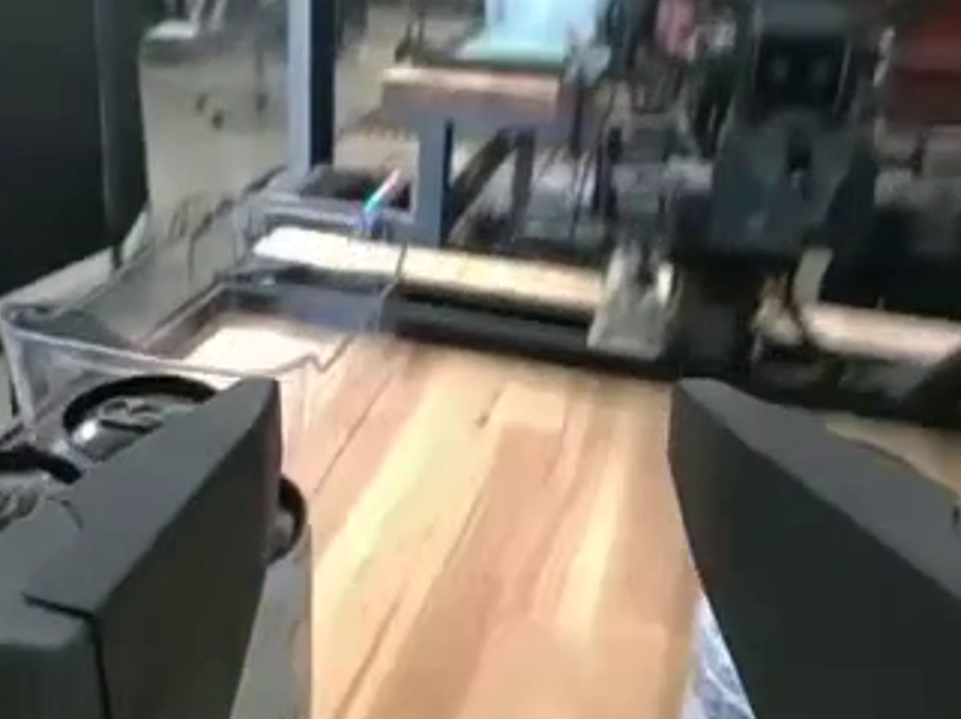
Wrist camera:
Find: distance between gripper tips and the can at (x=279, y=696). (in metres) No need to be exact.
0.19

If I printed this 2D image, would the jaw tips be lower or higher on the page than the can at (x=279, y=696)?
higher

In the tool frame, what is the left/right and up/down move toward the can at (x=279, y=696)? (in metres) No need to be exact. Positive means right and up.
-0.04, -0.15

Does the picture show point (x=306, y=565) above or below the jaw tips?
below

